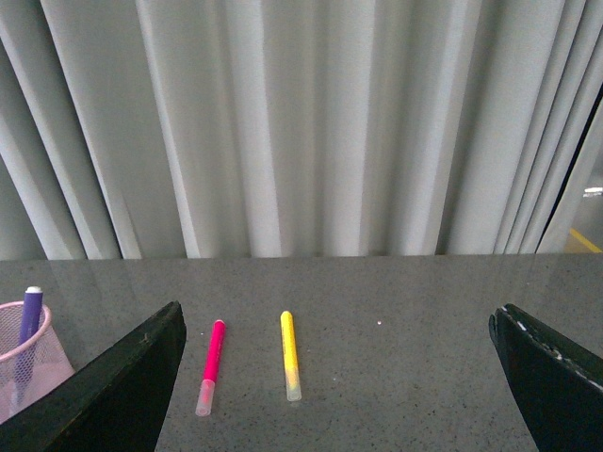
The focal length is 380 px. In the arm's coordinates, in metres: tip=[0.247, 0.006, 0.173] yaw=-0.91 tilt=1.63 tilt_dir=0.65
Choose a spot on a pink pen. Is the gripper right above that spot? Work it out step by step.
Pink pen: pixel (212, 364)
Spot straight below the gripper: below the image
Error right in the image ≈ -0.121 m
Error up in the image ≈ 0.241 m
Image right, in the arm's axes = (cos(yaw), sin(yaw)) = (cos(-0.91), sin(-0.91)) = (0.614, -0.790)
Image up, in the arm's axes = (-sin(yaw), cos(yaw)) = (0.790, 0.614)
Move = error right * image right + error up * image up = -0.121 * (0.614, -0.790) + 0.241 * (0.790, 0.614) = (0.116, 0.244) m
New position = tip + move = (0.247, 0.006) + (0.116, 0.244) = (0.363, 0.250) m
Distance to move = sqrt(0.116^2 + 0.244^2) = 0.270 m
Lined up (within 0.02 m)? 0.270 >= 0.02, so no
